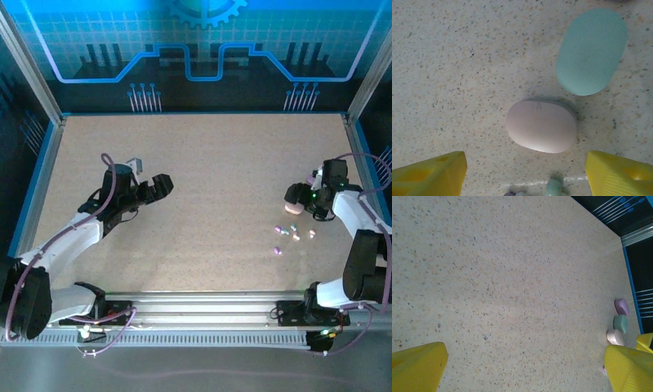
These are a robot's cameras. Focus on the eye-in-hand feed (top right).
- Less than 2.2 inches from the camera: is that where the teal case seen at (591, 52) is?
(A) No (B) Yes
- (A)
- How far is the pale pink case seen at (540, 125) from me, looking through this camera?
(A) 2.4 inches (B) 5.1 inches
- (B)
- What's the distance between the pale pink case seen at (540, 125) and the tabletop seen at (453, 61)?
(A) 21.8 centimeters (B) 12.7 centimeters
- (B)
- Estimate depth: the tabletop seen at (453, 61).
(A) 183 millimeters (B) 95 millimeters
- (A)
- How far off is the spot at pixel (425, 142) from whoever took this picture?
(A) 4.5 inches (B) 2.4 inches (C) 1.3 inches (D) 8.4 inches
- (D)
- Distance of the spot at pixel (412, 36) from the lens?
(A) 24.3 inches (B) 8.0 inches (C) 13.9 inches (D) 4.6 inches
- (B)
